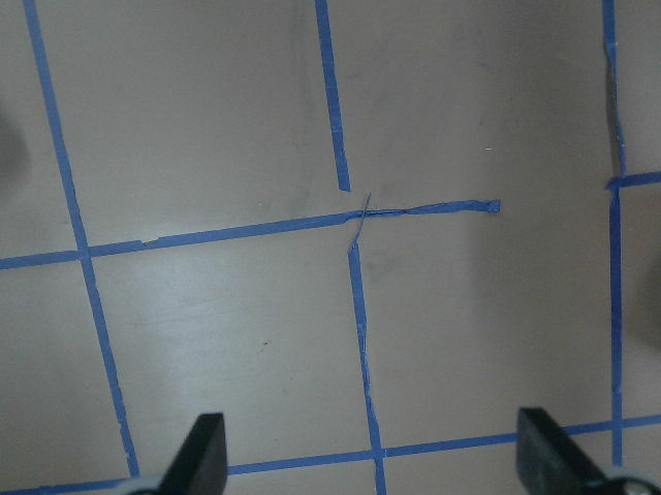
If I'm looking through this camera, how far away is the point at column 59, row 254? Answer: Around 439mm.
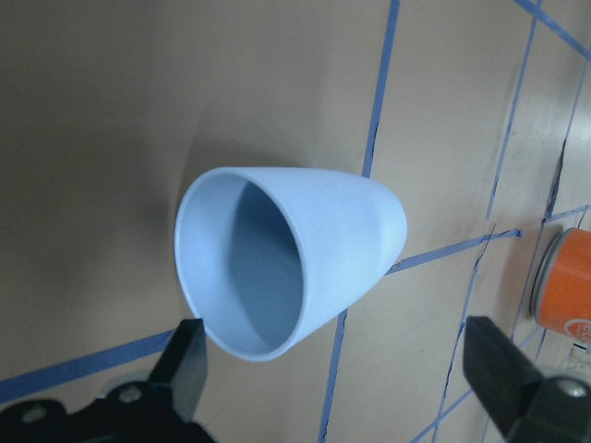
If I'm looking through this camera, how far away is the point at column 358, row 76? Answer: Around 260mm.
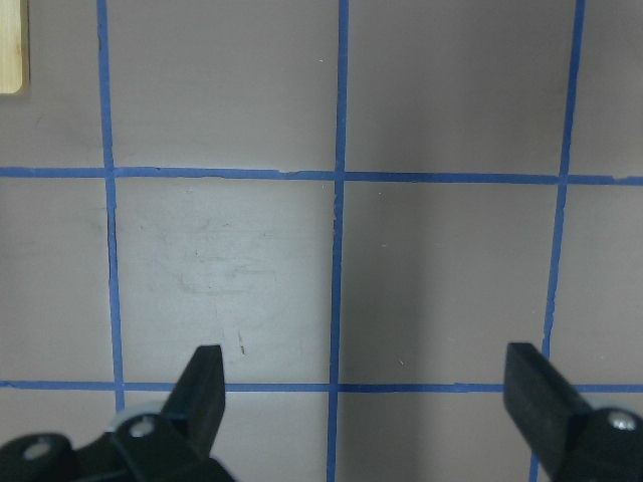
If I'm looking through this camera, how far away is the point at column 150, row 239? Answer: Around 499mm.
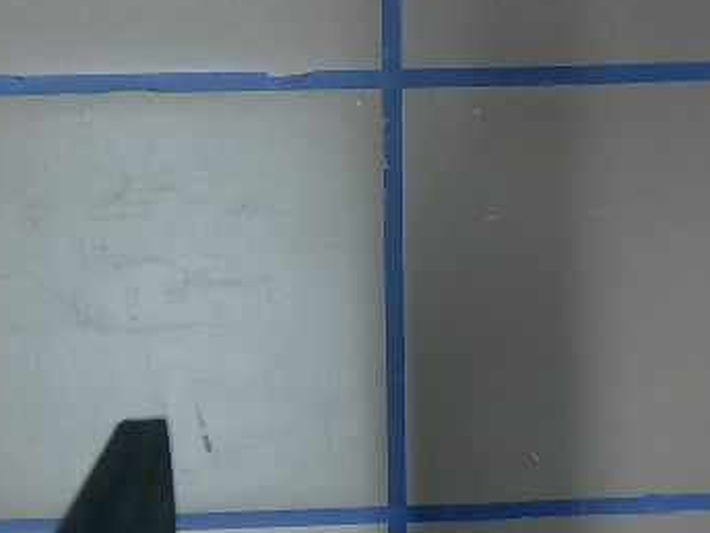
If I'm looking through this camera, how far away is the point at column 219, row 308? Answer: Around 514mm.
